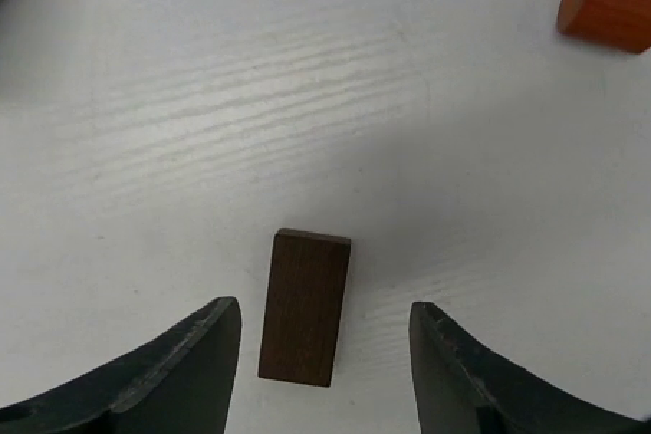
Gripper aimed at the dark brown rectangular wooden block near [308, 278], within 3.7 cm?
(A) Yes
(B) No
(B)
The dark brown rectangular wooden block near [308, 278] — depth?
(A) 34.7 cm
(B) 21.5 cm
(B)
